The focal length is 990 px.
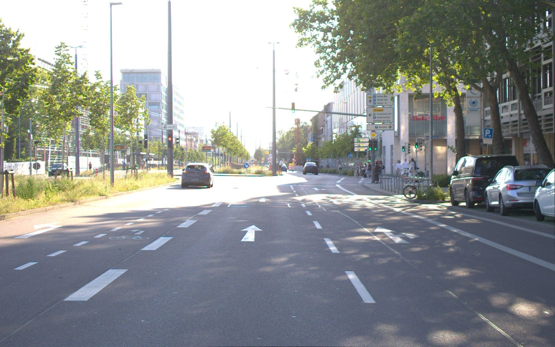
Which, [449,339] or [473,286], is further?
[473,286]

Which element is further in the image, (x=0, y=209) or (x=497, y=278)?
(x=0, y=209)

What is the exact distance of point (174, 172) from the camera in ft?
224

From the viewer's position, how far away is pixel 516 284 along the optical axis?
1260cm

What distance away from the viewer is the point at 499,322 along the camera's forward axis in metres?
9.42

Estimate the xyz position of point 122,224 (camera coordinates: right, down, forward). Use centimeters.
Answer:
(-350, 123, 2263)

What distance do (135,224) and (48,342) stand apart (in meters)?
14.6

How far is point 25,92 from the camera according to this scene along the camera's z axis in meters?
29.5

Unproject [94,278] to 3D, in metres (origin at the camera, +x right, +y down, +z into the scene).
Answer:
(-2.26, 1.34, 12.35)

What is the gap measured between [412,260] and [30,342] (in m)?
8.64

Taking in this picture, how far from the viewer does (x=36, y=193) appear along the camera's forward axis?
31.7 m

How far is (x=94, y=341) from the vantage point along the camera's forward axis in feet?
27.2

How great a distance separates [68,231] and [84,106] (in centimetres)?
2025

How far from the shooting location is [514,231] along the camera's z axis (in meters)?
22.0

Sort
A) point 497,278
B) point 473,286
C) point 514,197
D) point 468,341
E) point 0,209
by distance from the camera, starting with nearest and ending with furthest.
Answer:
point 468,341 < point 473,286 < point 497,278 < point 0,209 < point 514,197

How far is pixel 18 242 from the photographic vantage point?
57.0 ft

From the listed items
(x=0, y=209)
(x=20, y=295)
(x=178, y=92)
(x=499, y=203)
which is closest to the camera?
(x=20, y=295)

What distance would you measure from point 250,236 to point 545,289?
328 inches

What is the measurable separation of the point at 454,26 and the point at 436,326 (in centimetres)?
2198

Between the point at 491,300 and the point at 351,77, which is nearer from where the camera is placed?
the point at 491,300

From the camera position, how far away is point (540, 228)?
23055mm

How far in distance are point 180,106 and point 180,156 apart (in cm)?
378

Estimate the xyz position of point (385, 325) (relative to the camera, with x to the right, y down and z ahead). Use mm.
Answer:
(1034, 1446, 9297)
